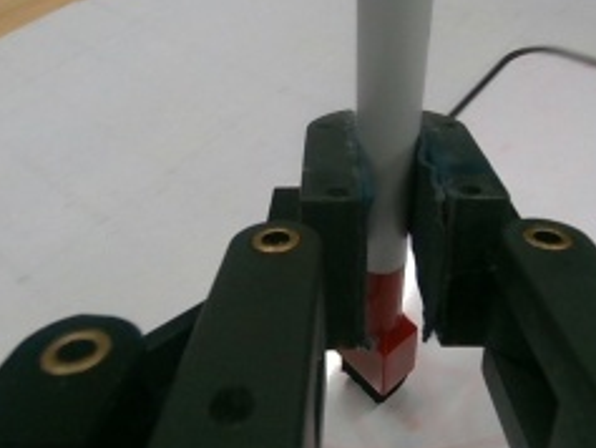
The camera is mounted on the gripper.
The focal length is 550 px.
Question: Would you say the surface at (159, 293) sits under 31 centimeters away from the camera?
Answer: Yes.

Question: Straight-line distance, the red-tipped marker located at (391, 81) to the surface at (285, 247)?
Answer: ~3.3 centimeters.

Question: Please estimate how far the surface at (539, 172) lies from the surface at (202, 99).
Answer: ~14.0 centimeters.

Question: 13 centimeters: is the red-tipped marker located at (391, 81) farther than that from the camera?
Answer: No.

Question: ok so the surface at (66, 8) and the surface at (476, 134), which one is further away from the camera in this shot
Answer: The surface at (66, 8).

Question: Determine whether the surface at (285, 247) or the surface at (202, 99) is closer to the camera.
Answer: The surface at (285, 247).

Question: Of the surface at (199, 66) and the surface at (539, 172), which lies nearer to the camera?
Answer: The surface at (539, 172).

